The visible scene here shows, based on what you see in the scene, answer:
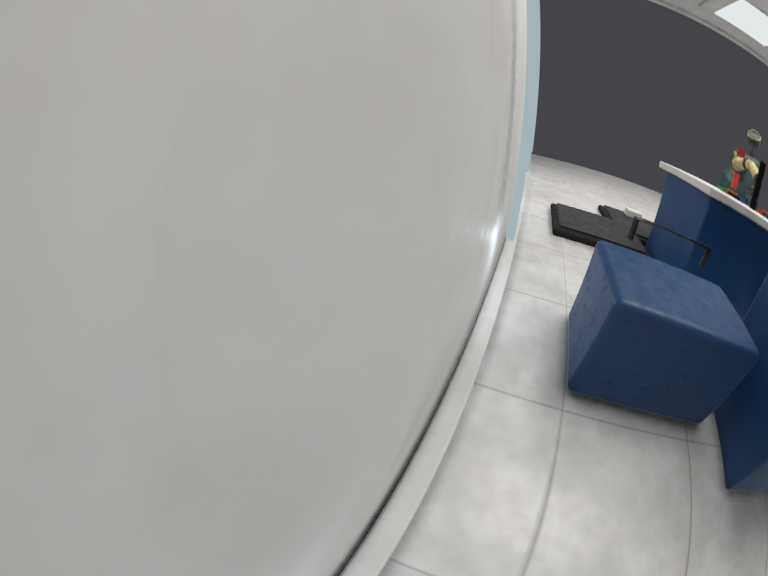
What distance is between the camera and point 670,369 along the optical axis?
0.559 metres

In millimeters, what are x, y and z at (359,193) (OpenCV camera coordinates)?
(-13, -51, 152)

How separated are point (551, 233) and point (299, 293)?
7.125ft

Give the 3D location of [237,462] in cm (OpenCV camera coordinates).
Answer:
(-7.2, 8.6, 11.3)

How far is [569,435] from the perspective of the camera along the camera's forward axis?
0.687 m

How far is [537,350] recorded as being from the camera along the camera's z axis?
38.82 inches

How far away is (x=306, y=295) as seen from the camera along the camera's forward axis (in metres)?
0.136

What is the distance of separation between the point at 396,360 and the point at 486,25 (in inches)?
19.57

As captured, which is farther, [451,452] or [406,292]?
[451,452]

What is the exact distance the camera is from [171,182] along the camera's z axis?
63 millimetres

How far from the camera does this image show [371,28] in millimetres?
110

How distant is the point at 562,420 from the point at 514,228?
663 millimetres

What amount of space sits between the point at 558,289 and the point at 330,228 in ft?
4.851

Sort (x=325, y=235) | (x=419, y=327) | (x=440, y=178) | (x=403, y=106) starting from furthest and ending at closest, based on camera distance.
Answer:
1. (x=419, y=327)
2. (x=440, y=178)
3. (x=403, y=106)
4. (x=325, y=235)

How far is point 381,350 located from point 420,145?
17.3cm

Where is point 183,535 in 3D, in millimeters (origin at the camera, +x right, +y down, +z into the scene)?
(-98, 121, 80)

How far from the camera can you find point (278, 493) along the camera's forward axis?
5.98 inches

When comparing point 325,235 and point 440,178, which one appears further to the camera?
point 440,178

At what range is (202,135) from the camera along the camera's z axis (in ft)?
0.217

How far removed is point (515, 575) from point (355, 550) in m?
0.390

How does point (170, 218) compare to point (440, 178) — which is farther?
point (440, 178)

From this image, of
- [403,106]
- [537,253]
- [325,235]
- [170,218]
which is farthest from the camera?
[537,253]

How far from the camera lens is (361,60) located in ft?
0.375
